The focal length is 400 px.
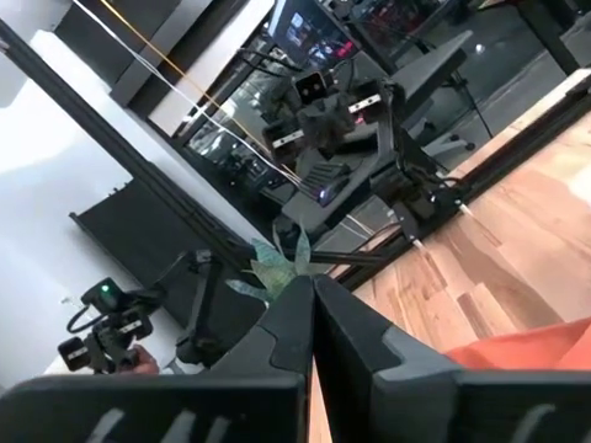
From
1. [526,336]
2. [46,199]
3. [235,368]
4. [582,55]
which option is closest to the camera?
[235,368]

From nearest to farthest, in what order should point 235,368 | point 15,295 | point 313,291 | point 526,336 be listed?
1. point 235,368
2. point 313,291
3. point 526,336
4. point 15,295

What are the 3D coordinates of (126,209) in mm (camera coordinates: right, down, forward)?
(-1275, -89, 2965)

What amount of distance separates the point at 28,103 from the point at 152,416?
365.4 centimetres

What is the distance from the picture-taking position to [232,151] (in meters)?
3.570

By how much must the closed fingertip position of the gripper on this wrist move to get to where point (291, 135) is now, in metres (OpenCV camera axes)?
(-0.013, -0.144, 0.478)

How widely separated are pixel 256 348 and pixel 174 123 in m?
3.670

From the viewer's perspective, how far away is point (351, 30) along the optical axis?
1283 millimetres

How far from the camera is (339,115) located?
1.863 ft

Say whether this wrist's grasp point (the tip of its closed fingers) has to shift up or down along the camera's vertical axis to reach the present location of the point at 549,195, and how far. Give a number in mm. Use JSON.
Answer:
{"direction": "up", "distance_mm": 58}

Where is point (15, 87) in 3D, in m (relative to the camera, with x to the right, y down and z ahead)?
(-2.066, -0.986, 2.849)

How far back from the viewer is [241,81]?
11.064ft

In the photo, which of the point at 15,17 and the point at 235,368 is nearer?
the point at 235,368

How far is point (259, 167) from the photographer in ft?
11.853

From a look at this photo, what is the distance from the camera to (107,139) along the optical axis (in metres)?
0.754

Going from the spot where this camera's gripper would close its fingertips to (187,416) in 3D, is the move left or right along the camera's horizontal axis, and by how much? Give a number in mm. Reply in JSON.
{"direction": "left", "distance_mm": 16}

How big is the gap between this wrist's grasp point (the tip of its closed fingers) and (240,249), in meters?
0.697

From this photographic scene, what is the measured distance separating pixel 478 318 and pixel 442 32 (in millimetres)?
3354

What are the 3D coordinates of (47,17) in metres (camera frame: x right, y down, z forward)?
(-1.918, -1.575, 2.994)

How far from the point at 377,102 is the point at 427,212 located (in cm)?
27.8

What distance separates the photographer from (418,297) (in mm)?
660

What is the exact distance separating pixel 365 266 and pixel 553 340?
0.450 metres

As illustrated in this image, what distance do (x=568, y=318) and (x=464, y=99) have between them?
3.451 metres

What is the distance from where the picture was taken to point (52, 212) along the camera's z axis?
2640mm

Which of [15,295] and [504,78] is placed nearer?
[15,295]

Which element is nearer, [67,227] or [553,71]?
[67,227]

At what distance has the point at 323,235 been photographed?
4.081 ft
